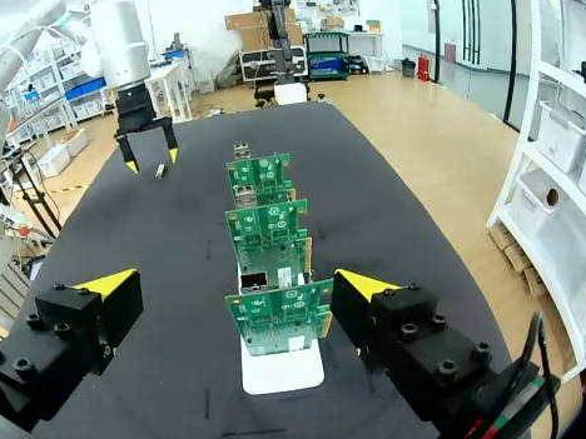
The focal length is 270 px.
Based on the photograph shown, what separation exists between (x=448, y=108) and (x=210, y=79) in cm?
348.3

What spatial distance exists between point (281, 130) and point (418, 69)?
165.39 inches

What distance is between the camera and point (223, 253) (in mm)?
361

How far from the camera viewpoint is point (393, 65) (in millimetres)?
4002

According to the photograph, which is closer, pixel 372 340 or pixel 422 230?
pixel 372 340

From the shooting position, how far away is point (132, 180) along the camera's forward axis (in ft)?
1.69

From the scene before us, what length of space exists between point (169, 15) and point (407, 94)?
371.4 centimetres

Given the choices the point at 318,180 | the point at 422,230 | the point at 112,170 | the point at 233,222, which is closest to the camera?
the point at 233,222

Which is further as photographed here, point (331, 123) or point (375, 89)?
point (375, 89)

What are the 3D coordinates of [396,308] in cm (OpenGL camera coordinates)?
(3.1, -2.7, -7.2)

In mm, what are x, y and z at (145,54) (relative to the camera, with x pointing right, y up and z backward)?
(-278, 319, -382)

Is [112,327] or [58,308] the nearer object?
[58,308]

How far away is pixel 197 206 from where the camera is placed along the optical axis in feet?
1.43

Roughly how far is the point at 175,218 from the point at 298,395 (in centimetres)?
33.7

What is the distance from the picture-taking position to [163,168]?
52.5 centimetres

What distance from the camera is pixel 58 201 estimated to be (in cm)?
173.0

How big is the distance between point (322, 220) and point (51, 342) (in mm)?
374

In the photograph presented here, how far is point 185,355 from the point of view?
0.812 feet

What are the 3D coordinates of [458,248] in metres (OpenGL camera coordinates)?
(0.903, -0.185, -1.227)

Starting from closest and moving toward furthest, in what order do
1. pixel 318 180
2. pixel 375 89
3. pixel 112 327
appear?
pixel 112 327
pixel 318 180
pixel 375 89

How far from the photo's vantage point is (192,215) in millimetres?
421

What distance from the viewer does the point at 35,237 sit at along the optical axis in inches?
53.72

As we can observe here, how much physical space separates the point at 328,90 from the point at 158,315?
3418 mm
